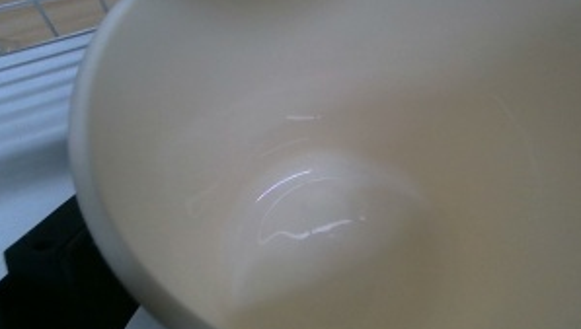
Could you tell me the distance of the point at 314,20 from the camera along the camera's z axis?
0.335 ft

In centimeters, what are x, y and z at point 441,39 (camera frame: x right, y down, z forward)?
(3.7, -3.0, 10.1)

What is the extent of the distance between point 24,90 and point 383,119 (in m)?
0.149

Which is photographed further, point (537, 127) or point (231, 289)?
point (231, 289)

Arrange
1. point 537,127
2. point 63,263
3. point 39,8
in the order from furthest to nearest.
point 39,8 > point 537,127 > point 63,263

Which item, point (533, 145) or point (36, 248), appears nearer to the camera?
point (36, 248)

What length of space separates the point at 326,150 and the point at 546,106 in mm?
64

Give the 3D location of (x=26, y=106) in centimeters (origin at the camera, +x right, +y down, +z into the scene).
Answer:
(-10.7, -2.4, 17.4)

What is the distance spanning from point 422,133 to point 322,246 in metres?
0.044

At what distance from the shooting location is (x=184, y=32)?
89 millimetres

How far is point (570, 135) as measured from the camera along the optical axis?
3.38 inches

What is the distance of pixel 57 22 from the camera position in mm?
215

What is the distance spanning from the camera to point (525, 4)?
0.290 ft

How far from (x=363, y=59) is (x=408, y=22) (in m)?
0.016

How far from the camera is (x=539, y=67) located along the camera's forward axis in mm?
90

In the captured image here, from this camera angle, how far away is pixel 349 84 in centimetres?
12.0

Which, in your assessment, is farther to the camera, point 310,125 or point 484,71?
point 310,125

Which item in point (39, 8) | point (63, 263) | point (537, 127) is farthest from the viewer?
point (39, 8)

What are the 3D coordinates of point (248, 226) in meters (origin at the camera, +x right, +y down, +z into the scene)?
(-0.012, 0.018, 0.127)

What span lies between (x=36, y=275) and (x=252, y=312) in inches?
2.34

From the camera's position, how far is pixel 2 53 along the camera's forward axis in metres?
0.188

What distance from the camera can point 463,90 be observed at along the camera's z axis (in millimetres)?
106
